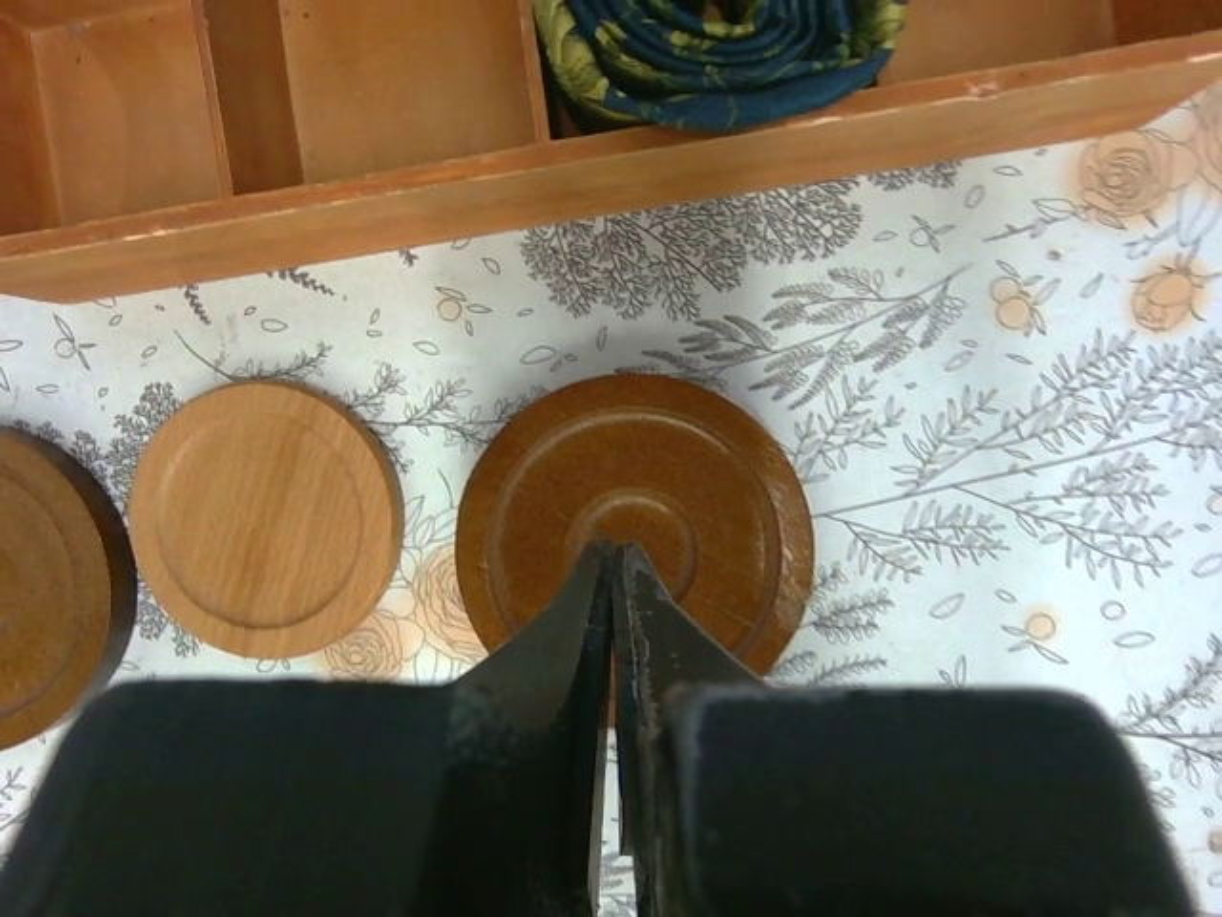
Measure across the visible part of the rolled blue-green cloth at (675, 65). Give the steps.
Real size ≈ 7.9 cm
Edges: (547, 65), (884, 65)
Size in the image = 884 - 547 = 337 px
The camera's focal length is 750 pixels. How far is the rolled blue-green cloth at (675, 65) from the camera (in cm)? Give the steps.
Distance from the camera = focal length × real size / size in the image = 750 × 7.9 / 337 = 17.6 cm
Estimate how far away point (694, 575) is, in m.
0.228
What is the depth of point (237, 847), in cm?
3.0
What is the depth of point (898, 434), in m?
0.231
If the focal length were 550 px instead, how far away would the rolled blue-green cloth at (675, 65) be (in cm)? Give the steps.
Distance from the camera = focal length × real size / size in the image = 550 × 7.9 / 337 = 12.9 cm
